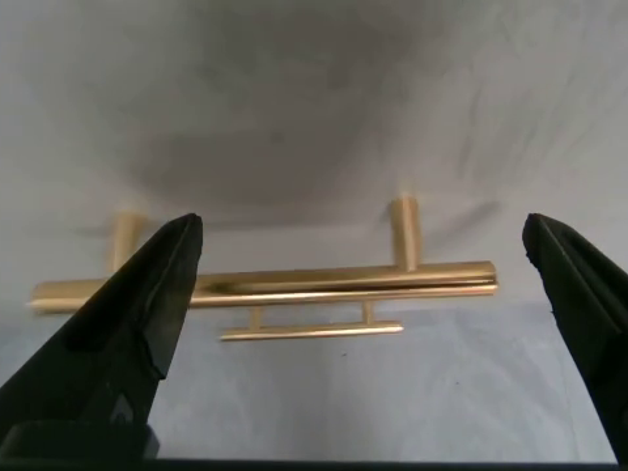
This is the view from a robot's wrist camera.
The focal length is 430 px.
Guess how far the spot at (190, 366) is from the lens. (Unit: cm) Approximately 50.5 centimetres.
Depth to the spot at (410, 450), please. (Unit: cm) Approximately 46.6 centimetres.
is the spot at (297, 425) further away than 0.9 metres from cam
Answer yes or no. No.
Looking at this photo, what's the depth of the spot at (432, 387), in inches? Approximately 18.8 inches.
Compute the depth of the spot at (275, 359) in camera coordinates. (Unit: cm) Approximately 49.9 centimetres.
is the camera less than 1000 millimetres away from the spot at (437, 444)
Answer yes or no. Yes.
